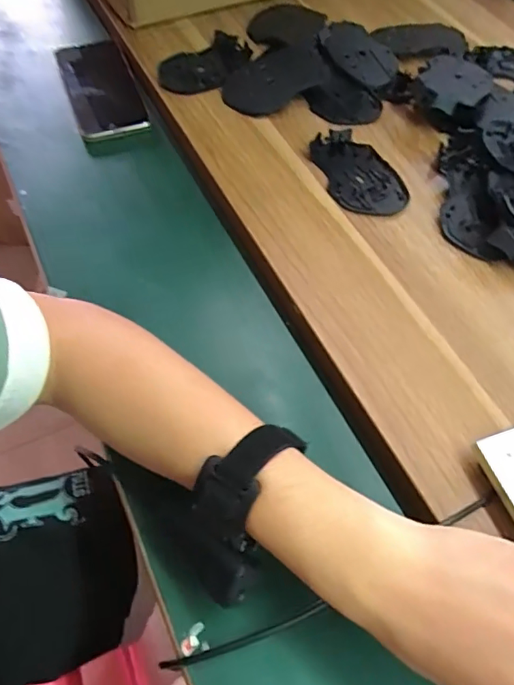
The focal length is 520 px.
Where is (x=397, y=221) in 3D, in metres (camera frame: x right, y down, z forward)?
(0.132, -0.113, 0.484)

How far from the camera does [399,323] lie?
1.399ft

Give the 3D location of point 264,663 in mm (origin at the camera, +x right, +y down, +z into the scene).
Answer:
(5, 199, 320)

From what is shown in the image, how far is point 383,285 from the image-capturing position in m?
0.441

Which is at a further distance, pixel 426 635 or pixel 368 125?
pixel 368 125

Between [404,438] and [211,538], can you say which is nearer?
[211,538]

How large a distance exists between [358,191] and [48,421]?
874mm

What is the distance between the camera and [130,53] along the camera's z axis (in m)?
0.641

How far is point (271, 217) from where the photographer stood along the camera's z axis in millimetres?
477

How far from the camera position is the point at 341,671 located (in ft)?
1.050

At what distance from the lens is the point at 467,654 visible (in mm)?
226

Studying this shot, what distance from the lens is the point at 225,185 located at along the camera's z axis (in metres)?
0.505

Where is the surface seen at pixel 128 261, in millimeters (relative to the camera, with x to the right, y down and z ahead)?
(-128, -80, 512)

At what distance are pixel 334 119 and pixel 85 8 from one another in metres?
0.388

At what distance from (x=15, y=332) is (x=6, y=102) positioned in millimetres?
409

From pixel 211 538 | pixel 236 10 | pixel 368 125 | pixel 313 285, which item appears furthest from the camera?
pixel 236 10

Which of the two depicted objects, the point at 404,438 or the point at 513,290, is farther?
the point at 513,290

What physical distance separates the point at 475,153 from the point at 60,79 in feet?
1.570

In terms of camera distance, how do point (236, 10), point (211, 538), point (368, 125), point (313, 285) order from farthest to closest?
point (236, 10) > point (368, 125) > point (313, 285) > point (211, 538)

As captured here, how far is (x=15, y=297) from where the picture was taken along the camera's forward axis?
1.110 ft

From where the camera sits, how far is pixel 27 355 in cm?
32.5

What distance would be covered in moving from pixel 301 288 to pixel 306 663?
0.885 feet

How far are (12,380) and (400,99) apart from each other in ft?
1.662
